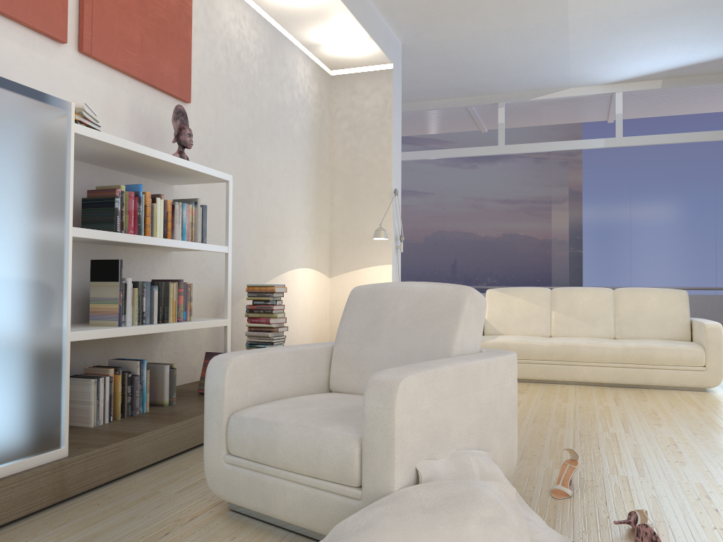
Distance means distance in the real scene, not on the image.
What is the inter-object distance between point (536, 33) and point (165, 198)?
4.59m

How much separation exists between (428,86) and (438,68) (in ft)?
2.23

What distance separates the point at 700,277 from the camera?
798 centimetres

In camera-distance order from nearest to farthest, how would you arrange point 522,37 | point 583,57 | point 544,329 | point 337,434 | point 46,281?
point 337,434
point 46,281
point 544,329
point 522,37
point 583,57

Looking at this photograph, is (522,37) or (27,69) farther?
(522,37)

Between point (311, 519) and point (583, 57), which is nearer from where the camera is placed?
point (311, 519)

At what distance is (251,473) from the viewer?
2.22 m

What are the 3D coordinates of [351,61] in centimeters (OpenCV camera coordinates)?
(-11, -222, 662)

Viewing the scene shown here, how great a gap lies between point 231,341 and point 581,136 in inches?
532

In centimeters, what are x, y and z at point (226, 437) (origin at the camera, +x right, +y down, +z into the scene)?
(-50, 62, 233)

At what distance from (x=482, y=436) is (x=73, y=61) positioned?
2.87m

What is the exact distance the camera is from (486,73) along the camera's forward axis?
7978 millimetres

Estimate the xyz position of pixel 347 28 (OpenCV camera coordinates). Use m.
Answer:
(-0.13, -2.24, 5.79)

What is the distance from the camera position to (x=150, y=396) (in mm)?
3521

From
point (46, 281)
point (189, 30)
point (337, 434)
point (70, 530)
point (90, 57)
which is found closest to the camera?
point (337, 434)

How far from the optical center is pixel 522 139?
1536 cm

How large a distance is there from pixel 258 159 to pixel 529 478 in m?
3.57

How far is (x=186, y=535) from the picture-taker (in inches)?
82.4

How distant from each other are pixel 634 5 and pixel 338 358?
522 centimetres

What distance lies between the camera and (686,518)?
7.47 ft

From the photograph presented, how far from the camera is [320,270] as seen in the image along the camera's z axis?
659cm

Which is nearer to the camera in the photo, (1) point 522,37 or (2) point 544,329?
(2) point 544,329

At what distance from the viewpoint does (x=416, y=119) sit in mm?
9844
